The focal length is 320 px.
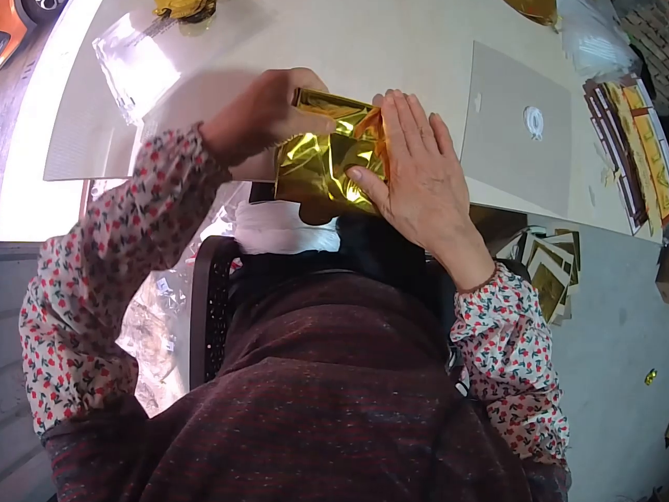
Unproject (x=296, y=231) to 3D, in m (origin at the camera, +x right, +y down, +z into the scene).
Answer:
(-0.059, -0.031, 0.493)

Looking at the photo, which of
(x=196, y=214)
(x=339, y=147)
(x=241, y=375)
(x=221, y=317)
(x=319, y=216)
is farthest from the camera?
(x=221, y=317)

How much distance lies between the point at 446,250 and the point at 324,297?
18.6cm

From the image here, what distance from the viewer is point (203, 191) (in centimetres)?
22.2

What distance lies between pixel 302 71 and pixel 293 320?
0.877 feet

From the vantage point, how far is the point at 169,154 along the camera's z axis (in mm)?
200

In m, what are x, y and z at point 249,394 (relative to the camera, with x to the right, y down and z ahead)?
(-0.069, 0.117, 0.236)

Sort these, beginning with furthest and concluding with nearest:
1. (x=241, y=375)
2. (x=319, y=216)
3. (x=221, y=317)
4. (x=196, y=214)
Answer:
(x=221, y=317) → (x=319, y=216) → (x=241, y=375) → (x=196, y=214)

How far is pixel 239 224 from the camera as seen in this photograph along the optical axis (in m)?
0.517

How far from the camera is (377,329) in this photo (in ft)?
1.133

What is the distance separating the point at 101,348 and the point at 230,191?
0.918 m

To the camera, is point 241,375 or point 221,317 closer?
point 241,375

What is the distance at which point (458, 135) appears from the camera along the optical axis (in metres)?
0.317

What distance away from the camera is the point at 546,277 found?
2.562ft

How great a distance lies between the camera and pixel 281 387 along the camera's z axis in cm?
24.7

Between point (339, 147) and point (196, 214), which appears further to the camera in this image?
point (339, 147)

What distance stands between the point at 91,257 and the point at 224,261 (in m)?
0.297

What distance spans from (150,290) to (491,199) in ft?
3.974

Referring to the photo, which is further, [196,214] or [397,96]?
[397,96]

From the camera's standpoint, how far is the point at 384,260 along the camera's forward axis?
46.6 cm

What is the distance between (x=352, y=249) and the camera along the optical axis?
19.94 inches

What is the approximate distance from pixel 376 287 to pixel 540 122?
0.323m

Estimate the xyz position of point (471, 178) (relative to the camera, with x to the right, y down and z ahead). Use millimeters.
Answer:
(146, -77, 312)
